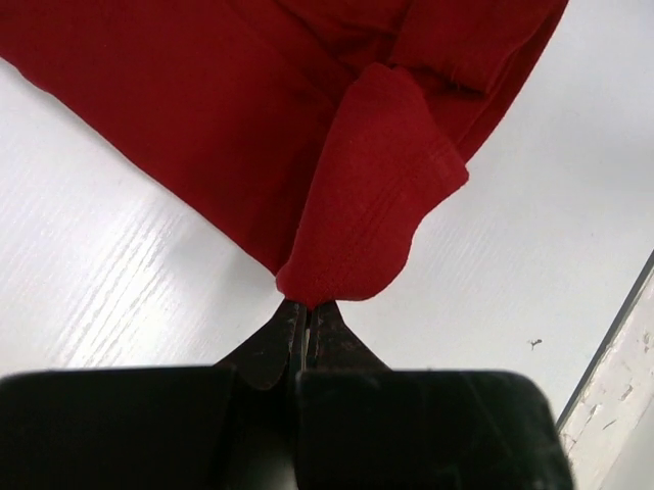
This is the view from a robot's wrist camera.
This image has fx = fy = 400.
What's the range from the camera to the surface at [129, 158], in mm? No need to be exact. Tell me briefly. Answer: 244 millimeters, roughly.
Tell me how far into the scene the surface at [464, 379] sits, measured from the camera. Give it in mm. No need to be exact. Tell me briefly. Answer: Roughly 33 millimeters.
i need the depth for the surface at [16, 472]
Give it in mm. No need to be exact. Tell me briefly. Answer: The depth is 29 millimeters.
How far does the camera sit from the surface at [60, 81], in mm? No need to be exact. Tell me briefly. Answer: I'd say 227 millimeters.
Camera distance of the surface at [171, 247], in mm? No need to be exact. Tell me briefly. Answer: Close to 264 millimeters.
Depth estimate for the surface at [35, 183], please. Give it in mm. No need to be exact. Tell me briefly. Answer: 237 millimeters from the camera.
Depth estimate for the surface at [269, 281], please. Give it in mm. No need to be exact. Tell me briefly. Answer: Its depth is about 286 millimeters.
